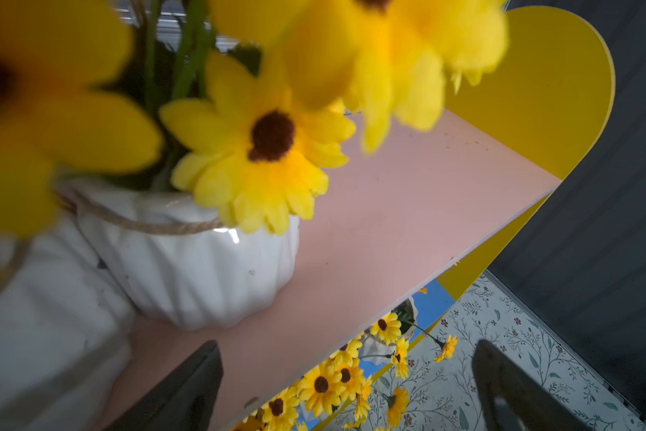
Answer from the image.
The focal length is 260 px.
Query: If we only count the gripper's forward direction, how far is the sunflower at column 237, row 143 from the fingertips?
Result: 0.025 metres.
Query: alignment move for the white pot at column 56, row 324?
Result: 0.096 metres left; 0.017 metres up.
Query: What lateral offset separates the sunflower at column 237, row 143 from the gripper's fingertips?
Result: 0.037 metres left.
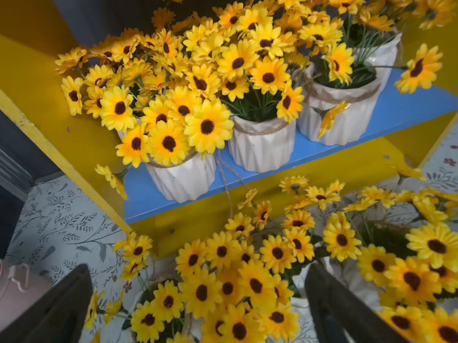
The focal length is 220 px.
Query: If we only count the gripper's forward direction, how far is the white ribbed pot at column 324, row 97 from the fingertips?
Result: 0.194 metres.
Query: alignment move for the white ribbed pot at column 324, row 97?
Result: 0.150 metres right; 0.024 metres up.
Query: What lateral offset separates the sunflower at column 200, row 287 from the gripper's fingertips?
Result: 0.003 metres right.
